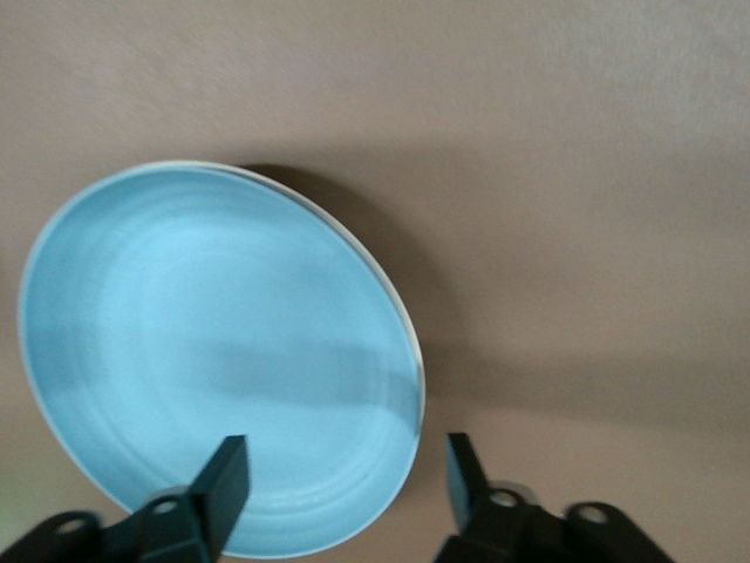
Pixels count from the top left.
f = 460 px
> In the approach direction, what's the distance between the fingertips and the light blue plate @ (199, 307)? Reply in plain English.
Ignoring sideways offset, the light blue plate is ahead of the fingertips along the gripper's pointing direction by 5.2 cm.
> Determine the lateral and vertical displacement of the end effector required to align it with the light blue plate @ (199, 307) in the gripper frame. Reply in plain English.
The sideways and vertical offset from the gripper's axis to the light blue plate @ (199, 307) is 7.1 cm to the left and 4.3 cm up.
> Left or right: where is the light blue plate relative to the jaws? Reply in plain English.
For alignment with the light blue plate, the direction of travel is left.
